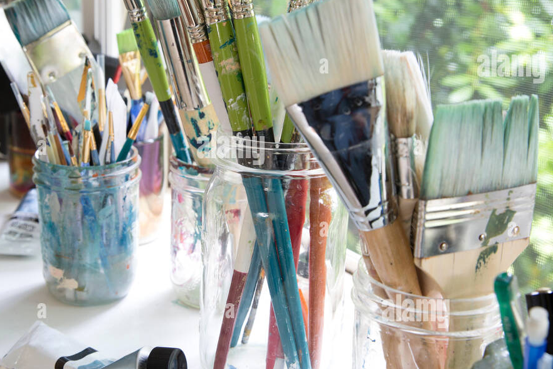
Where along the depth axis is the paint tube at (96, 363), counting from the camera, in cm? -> 79
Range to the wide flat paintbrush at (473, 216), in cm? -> 63
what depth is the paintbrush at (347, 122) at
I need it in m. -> 0.63
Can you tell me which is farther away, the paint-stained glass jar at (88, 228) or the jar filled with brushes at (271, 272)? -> paint-stained glass jar
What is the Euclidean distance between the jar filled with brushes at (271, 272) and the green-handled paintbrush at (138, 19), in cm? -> 24
